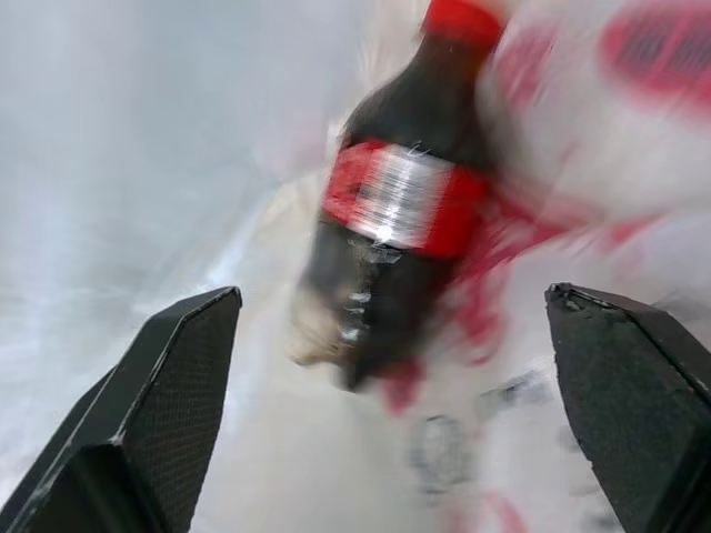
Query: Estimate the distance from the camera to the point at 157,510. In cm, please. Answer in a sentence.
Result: Its depth is about 6.4cm.
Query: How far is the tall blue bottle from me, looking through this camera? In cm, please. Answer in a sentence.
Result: No tall blue bottle in view, so I can't say.
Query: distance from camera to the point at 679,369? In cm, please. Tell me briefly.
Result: Estimated at 6.4cm.
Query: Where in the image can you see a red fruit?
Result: I can't find the red fruit in this picture.
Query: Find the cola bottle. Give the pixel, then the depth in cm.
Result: 394,211, 14.4cm
